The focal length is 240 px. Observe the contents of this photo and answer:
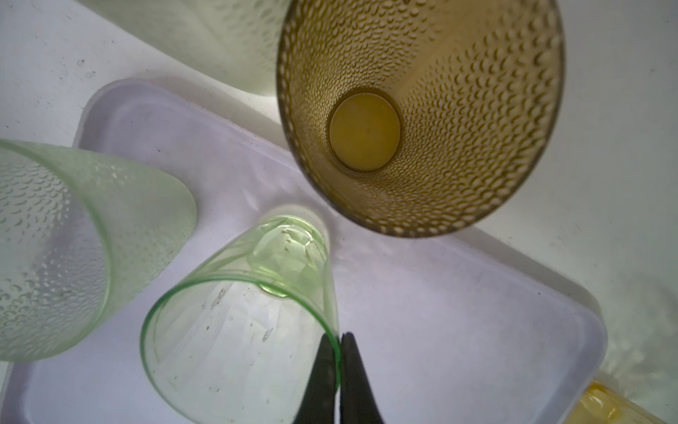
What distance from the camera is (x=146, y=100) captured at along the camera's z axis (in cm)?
14.4

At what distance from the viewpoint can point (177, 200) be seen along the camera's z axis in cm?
13.0

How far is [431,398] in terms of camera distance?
0.621ft

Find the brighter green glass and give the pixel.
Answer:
(238,323)

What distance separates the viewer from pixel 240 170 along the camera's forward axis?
0.153 meters

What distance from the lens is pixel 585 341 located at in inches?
7.29

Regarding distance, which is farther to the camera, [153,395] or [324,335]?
[153,395]

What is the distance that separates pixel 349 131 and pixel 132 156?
13.7cm

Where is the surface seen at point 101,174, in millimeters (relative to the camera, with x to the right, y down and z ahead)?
(-88, -12, 89)

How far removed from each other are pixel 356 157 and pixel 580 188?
0.163 metres

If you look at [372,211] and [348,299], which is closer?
[372,211]

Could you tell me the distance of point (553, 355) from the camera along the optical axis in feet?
0.617

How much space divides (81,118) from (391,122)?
180mm

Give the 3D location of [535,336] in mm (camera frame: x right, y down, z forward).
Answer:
(154, 94, 185)

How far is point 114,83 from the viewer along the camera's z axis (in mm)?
133

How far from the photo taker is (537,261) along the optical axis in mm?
178

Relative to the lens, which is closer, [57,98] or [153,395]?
[57,98]

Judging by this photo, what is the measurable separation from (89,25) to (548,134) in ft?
0.761
